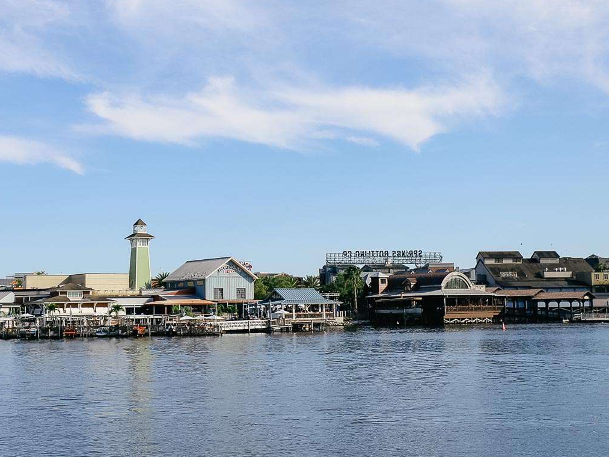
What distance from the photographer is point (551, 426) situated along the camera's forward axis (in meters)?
34.9

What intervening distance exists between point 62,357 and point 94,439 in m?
43.0

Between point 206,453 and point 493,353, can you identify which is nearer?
point 206,453

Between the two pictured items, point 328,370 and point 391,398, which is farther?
point 328,370

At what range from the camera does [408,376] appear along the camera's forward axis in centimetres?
5545

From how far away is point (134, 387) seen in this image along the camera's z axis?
4821 cm

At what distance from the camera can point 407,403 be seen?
4207 cm

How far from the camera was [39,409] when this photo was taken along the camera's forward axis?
39.8 metres

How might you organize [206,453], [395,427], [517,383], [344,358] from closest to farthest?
[206,453]
[395,427]
[517,383]
[344,358]

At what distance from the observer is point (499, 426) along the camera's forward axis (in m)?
34.8

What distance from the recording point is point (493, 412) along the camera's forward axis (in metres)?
38.7

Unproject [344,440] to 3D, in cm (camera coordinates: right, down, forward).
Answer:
(149, 803, 3191)

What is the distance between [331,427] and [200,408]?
7770mm

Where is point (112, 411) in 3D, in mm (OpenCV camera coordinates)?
(-9017, 8631, 38662)

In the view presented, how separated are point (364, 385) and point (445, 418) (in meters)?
13.6

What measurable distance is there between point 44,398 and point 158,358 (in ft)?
87.6

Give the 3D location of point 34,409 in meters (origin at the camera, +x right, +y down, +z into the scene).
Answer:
(-13.09, 8.83, 39.61)

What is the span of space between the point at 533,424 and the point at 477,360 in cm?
3388

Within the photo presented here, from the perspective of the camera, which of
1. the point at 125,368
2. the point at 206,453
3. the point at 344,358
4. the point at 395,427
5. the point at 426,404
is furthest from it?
the point at 344,358

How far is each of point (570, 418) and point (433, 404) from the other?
6803 mm

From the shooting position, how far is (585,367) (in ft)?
202

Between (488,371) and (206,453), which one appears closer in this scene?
(206,453)

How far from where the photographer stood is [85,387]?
48.6 metres
